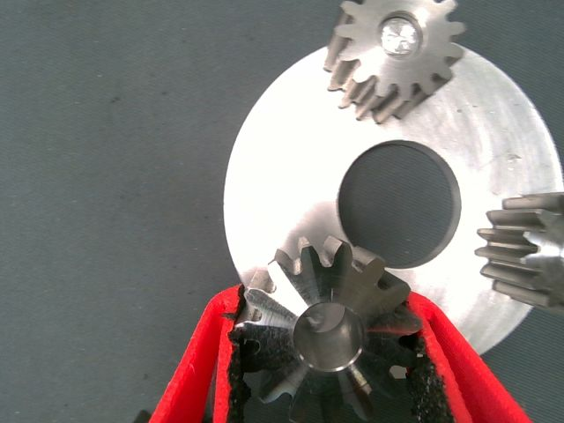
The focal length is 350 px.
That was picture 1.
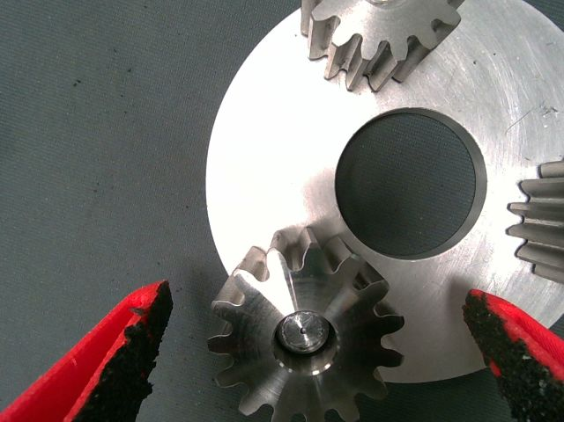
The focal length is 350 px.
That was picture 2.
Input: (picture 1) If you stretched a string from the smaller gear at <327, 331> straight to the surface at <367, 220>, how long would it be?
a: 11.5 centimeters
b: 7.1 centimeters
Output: b
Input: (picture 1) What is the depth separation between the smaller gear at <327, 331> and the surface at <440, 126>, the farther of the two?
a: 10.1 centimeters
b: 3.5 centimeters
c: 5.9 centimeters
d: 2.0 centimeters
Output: c
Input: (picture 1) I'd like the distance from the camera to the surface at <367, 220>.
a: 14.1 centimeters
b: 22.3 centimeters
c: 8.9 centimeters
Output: a
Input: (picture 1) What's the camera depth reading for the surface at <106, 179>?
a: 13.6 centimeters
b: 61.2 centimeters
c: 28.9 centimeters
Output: a
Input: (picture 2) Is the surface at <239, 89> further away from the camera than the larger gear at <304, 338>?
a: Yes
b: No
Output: a
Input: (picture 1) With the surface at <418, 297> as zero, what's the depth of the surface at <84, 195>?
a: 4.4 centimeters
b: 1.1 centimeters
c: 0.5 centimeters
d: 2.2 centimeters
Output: a
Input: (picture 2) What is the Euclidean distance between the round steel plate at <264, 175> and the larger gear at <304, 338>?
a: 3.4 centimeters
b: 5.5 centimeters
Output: b
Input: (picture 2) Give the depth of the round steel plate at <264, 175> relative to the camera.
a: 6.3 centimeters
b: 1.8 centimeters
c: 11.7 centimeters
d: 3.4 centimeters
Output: c
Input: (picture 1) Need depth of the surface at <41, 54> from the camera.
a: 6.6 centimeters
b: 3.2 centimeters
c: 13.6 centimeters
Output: c
